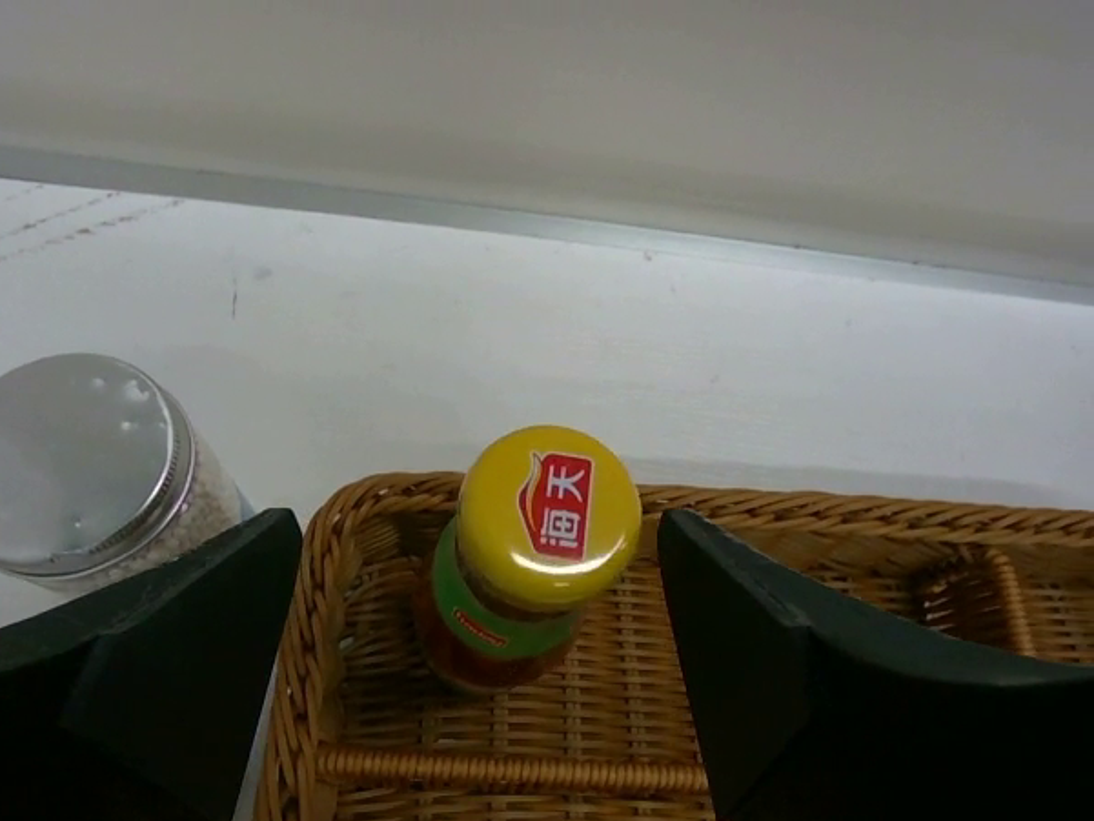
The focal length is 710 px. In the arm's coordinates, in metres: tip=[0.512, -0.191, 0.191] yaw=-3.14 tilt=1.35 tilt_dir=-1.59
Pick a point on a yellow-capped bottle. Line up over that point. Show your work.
Yellow-capped bottle: at (541, 536)
Where the gripper would land: (475, 525)
Gap right in the picture ≈ 0.010 m
Gap up in the picture ≈ -0.011 m
Picture right, in the arm's axes = (cos(yaw), sin(yaw)) = (cos(-3.14), sin(-3.14)) = (-1.000, -0.002)
Picture up, in the arm's axes = (-sin(yaw), cos(yaw)) = (0.002, -1.000)
Move = gap right × picture right + gap up × picture up = 0.010 × (-1.000, -0.002) + (-0.011) × (0.002, -1.000) = (-0.010, 0.011) m
Target = tip + move = (0.512, -0.191) + (-0.010, 0.011) = (0.502, -0.180) m
Distance to move = √((-0.010)² + 0.011²) = 0.015 m
Lined up already (within 0.02 m)? 0.015 < 0.02, so yes
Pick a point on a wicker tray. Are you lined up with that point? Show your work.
Wicker tray: at (570, 772)
Where the gripper would land: (475, 525)
Gap right in the picture ≈ 0.041 m
Gap up in the picture ≈ -0.043 m
Picture right, in the arm's axes = (cos(yaw), sin(yaw)) = (cos(-3.14), sin(-3.14)) = (-1.000, -0.002)
Picture up, in the arm's axes = (-sin(yaw), cos(yaw)) = (0.002, -1.000)
Move = gap right × picture right + gap up × picture up = 0.041 × (-1.000, -0.002) + (-0.043) × (0.002, -1.000) = (-0.041, 0.043) m
Target = tip + move = (0.512, -0.191) + (-0.041, 0.043) = (0.471, -0.148) m
Distance to move = √((-0.041)² + 0.043²) = 0.059 m
Lined up (within 0.02 m)? 0.059 ≥ 0.02, so no
